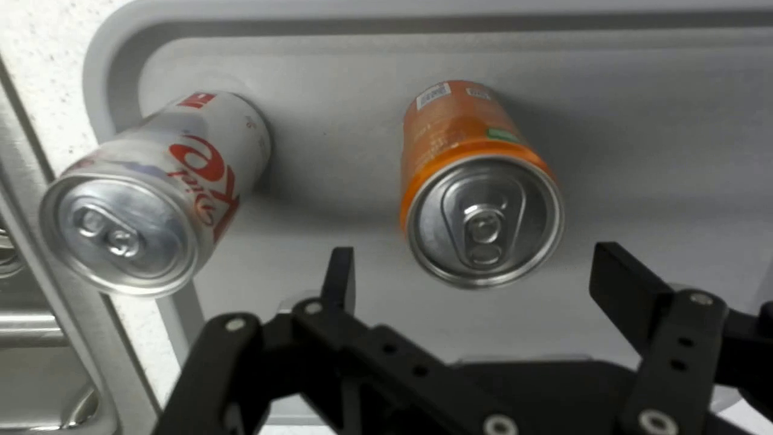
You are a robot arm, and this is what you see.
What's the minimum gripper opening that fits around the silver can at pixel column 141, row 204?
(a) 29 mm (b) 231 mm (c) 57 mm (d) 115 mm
c
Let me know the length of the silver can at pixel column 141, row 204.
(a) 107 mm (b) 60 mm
a
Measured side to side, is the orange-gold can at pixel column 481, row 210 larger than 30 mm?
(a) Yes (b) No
a
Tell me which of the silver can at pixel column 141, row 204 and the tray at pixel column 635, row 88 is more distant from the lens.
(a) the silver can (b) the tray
b
